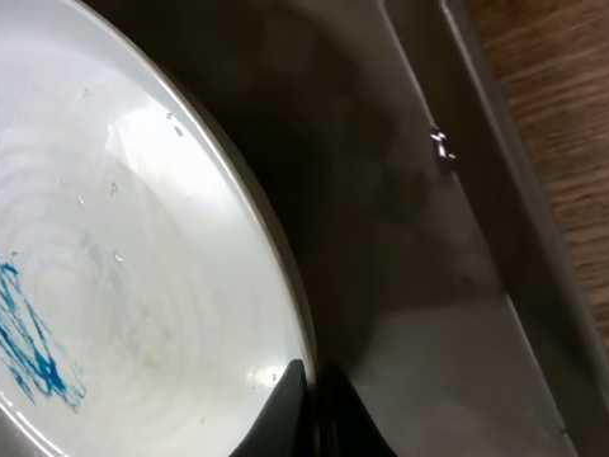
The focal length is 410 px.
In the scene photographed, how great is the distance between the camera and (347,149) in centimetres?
10.0

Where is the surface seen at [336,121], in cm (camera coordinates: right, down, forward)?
(0.8, -2.6, 10.0)

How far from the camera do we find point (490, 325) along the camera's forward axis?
3.93 inches

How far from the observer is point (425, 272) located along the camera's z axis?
0.333 feet

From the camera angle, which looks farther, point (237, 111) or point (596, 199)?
point (237, 111)

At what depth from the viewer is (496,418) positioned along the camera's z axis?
0.345ft

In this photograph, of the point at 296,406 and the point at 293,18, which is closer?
the point at 296,406

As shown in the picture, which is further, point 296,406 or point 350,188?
point 350,188

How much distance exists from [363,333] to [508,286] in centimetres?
3.9

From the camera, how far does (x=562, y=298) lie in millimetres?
93

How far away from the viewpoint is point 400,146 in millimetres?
96

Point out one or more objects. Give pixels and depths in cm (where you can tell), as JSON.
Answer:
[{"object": "plate", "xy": [79, 254]}, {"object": "tray floor", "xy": [445, 254], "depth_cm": 9.9}]

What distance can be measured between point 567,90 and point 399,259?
0.051 m

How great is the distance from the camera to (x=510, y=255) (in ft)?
0.309

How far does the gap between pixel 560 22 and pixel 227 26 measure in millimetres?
74

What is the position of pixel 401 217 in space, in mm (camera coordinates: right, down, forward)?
(24, -3, 100)

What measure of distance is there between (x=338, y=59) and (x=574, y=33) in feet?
0.159

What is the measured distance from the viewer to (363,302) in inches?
4.29
